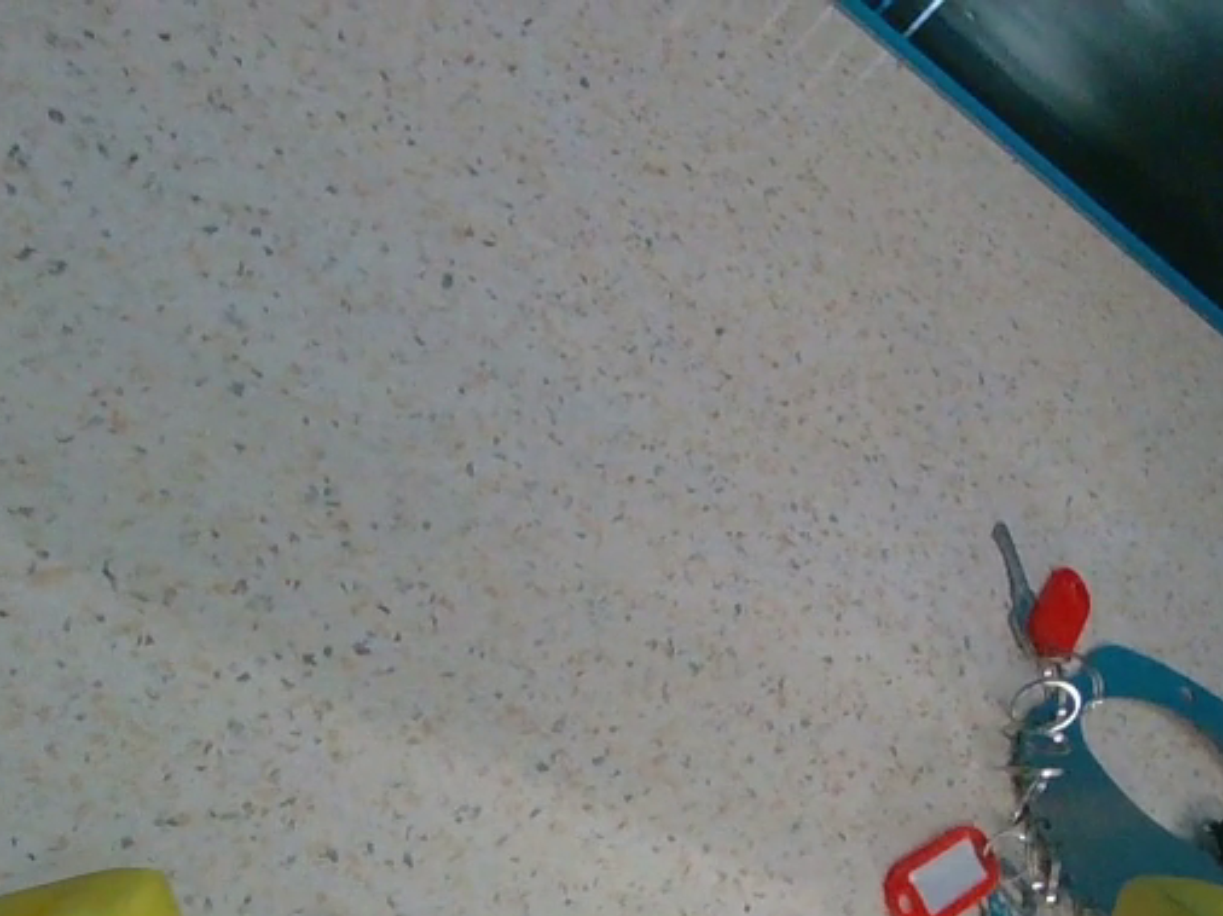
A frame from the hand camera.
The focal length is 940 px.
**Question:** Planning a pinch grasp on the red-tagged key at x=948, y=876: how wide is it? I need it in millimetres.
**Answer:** 22 millimetres.

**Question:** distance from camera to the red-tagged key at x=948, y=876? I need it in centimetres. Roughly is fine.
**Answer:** 29 centimetres.

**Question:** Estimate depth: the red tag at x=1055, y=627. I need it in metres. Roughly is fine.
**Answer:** 0.35 metres.

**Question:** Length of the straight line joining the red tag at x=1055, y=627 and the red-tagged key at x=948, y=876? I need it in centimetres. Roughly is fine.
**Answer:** 11 centimetres.

